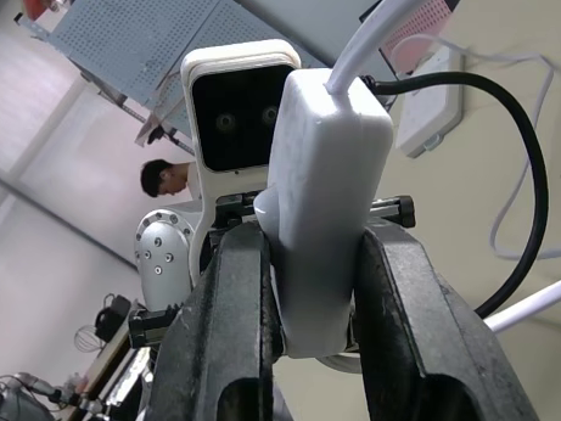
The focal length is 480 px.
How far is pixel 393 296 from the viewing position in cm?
7.0

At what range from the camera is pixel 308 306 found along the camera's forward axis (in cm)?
9.7

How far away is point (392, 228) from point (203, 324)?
0.036 meters

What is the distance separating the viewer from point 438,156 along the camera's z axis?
551 millimetres

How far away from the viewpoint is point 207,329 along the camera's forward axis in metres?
0.065

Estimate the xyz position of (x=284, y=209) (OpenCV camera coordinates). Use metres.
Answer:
(0.001, 0.000, 0.086)

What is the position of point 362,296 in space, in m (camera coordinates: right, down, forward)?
(0.013, 0.014, 0.080)

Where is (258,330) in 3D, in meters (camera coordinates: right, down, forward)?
(-0.003, 0.015, 0.063)

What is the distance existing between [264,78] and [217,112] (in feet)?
0.074

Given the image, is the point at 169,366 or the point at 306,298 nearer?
the point at 169,366

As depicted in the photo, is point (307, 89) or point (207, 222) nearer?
point (307, 89)

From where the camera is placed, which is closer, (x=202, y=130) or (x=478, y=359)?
(x=478, y=359)

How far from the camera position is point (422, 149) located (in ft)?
1.943

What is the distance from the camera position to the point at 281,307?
0.098m

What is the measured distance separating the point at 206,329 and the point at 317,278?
0.104 feet

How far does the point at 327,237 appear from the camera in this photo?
8.7 cm

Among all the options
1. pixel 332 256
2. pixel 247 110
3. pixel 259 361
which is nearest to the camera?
pixel 259 361

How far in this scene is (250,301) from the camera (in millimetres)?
67

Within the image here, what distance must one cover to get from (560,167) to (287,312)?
332mm

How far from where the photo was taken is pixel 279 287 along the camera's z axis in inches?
3.72

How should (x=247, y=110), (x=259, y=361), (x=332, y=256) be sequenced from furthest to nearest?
(x=247, y=110) → (x=332, y=256) → (x=259, y=361)

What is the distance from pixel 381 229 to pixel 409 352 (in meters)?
0.025

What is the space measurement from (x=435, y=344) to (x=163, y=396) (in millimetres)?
35
